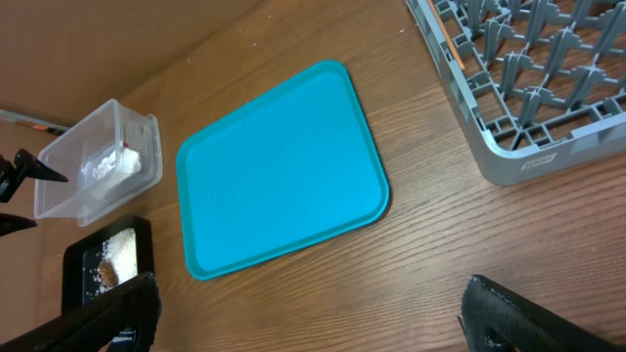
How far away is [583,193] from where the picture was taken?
0.363 metres

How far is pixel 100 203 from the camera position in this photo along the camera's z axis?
2.526 feet

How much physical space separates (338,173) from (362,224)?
0.094 meters

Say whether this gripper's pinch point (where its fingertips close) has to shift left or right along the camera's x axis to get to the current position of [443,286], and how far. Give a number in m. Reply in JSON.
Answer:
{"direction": "right", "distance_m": 0.172}

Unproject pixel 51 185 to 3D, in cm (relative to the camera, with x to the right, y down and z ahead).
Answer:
(-64.6, 2.6, 78.4)

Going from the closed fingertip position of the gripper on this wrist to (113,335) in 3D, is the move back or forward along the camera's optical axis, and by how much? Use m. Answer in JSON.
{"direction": "back", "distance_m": 0.020}

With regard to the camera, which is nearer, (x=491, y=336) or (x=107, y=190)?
(x=491, y=336)

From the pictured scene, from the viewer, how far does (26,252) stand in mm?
868

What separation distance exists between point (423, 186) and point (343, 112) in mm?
181

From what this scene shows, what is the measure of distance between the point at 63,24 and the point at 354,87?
62.8 centimetres

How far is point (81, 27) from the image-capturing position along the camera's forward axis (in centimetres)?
67.5

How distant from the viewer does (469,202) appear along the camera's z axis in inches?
16.40

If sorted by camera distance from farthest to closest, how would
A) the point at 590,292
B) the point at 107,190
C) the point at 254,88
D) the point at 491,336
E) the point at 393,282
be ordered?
1. the point at 107,190
2. the point at 254,88
3. the point at 393,282
4. the point at 590,292
5. the point at 491,336

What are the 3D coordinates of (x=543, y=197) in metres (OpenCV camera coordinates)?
(0.282, 0.027, 0.380)

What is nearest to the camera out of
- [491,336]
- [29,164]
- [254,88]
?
[491,336]

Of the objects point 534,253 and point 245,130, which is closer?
point 534,253

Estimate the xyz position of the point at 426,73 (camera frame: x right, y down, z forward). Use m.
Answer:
(0.179, -0.155, 0.486)

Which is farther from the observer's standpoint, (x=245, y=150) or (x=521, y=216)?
(x=245, y=150)

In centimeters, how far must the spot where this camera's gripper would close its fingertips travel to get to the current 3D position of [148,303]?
4.6

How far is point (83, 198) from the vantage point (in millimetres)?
722

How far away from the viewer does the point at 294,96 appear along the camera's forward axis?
1.952 feet

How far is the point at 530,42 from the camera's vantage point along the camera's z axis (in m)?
0.414

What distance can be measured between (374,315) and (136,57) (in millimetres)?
787

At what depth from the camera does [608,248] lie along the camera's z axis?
0.342 metres

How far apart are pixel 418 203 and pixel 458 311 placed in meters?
0.144

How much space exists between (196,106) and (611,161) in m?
0.723

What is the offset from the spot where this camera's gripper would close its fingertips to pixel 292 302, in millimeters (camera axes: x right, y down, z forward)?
(-27, 168, 407)
